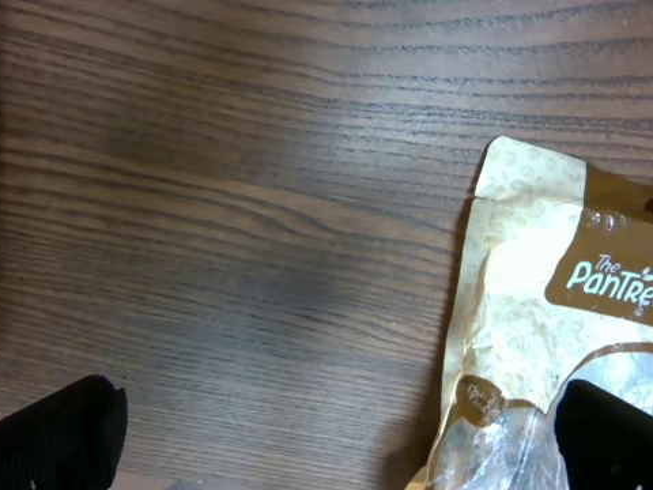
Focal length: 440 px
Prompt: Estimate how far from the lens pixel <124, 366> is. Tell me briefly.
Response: Depth: 21.2 cm.

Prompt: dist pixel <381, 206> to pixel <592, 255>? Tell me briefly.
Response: About 9.3 cm apart.

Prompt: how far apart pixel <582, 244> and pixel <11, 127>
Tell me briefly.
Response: Just about 24.2 cm.

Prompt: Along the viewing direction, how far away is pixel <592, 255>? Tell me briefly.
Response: Roughly 18.8 cm from the viewpoint.

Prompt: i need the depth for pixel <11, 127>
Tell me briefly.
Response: 17.9 cm from the camera.

